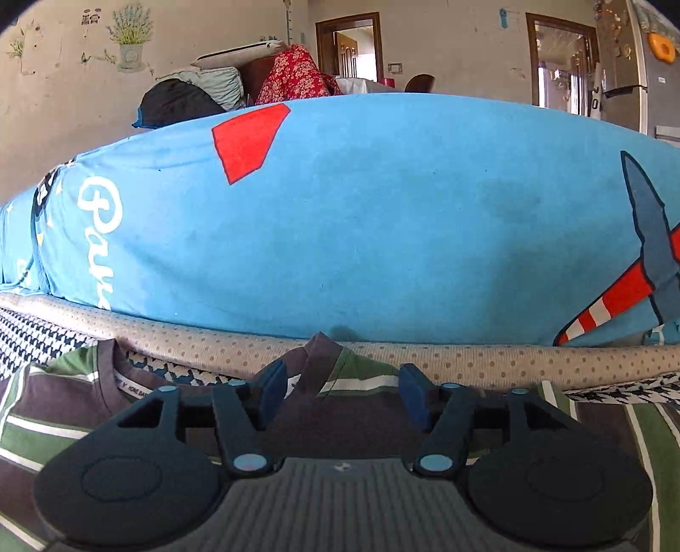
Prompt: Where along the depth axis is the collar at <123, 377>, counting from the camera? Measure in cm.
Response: 17.5

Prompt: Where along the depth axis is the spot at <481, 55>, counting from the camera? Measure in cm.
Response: 241.8

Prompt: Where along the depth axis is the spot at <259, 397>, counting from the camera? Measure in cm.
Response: 9.0

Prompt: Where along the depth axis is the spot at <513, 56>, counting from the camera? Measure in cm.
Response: 226.5

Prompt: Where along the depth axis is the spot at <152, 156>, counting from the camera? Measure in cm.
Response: 21.0

